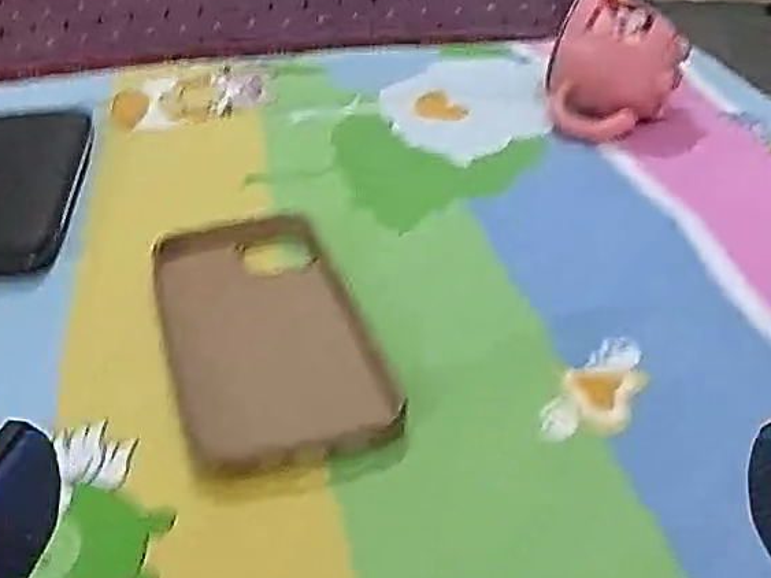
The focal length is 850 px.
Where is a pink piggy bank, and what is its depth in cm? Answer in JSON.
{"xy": [619, 65], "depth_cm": 48.9}
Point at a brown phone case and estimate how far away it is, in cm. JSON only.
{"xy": [277, 343], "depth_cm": 32.5}
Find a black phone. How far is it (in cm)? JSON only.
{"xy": [3, 195], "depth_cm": 40.0}
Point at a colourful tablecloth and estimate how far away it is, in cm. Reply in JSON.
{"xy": [469, 555], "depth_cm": 24.0}
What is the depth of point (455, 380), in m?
0.312
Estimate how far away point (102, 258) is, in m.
0.380
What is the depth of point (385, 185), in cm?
44.2
